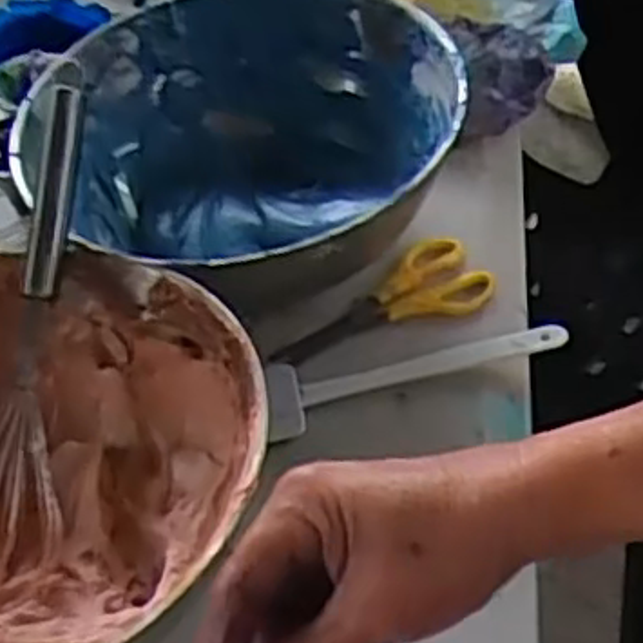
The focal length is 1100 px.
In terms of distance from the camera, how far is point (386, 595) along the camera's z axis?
1.123 feet

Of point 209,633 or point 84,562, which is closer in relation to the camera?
point 209,633

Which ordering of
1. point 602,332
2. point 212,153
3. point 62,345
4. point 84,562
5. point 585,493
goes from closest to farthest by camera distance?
point 585,493 < point 84,562 < point 62,345 < point 212,153 < point 602,332

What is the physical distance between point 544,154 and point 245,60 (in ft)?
4.073

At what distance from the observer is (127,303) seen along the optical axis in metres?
0.556

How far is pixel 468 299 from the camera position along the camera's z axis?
0.614 m

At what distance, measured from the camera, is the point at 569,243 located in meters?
1.152

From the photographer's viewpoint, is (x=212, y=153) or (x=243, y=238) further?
(x=212, y=153)

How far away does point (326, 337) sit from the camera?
61.2 centimetres

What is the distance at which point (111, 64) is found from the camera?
69.6cm

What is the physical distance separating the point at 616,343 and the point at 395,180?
1.522 ft

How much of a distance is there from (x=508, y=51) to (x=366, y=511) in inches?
18.83

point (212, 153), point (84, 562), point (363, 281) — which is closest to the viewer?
point (84, 562)

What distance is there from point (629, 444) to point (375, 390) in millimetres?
250

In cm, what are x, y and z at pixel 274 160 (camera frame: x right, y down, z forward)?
(-3.0, -10.2, 72.2)

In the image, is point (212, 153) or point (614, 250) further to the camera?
point (614, 250)

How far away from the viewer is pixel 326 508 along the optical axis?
34.7 cm

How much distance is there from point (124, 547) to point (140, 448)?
0.175 ft

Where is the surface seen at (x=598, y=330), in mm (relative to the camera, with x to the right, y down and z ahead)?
(274, 9, 1079)

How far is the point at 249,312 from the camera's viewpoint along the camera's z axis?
63.2 cm

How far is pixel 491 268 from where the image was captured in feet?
2.066

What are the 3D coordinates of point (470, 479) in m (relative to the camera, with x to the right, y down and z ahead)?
(0.048, 0.051, 0.349)

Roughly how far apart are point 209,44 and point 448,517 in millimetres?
443
